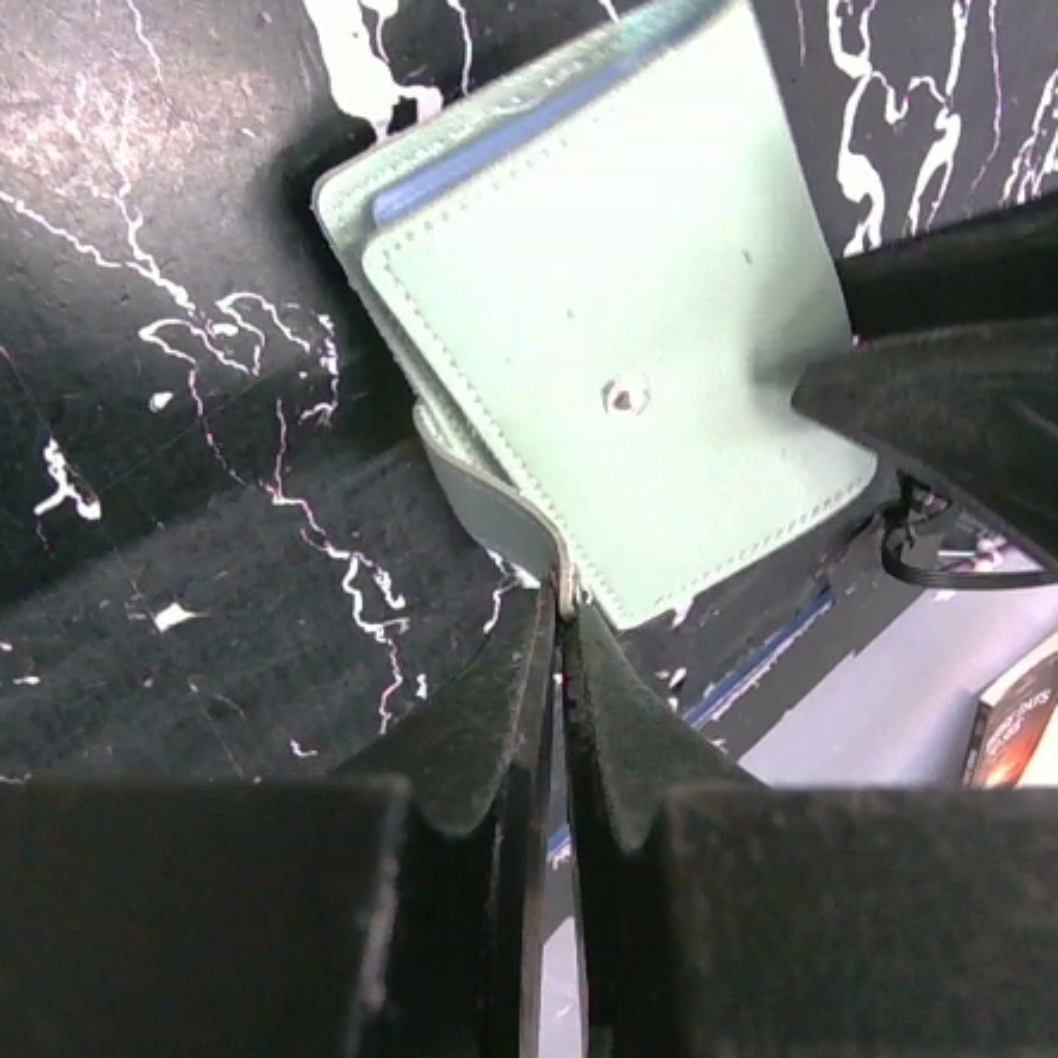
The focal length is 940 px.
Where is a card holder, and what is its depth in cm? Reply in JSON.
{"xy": [599, 289], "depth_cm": 16.0}
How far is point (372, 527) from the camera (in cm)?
19.5
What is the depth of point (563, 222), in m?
0.15
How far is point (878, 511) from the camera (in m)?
0.38
